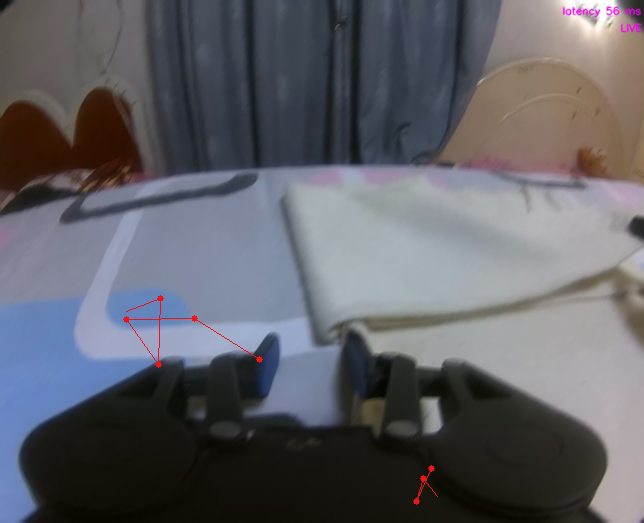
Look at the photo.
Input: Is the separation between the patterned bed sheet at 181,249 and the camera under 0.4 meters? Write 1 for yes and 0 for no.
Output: 1
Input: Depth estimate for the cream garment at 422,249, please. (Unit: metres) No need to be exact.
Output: Roughly 0.20 meters.
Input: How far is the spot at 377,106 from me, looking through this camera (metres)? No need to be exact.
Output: Roughly 0.95 meters.
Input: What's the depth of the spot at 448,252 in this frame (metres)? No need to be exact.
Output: Roughly 0.20 meters.
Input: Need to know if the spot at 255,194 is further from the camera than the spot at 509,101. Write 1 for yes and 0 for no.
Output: 0
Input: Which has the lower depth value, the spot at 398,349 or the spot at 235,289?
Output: The spot at 398,349.
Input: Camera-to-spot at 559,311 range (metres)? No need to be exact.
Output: Roughly 0.16 meters.
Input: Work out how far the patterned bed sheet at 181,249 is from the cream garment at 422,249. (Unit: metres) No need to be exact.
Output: Roughly 0.18 meters.
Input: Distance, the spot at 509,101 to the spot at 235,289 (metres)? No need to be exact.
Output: Roughly 1.46 meters.
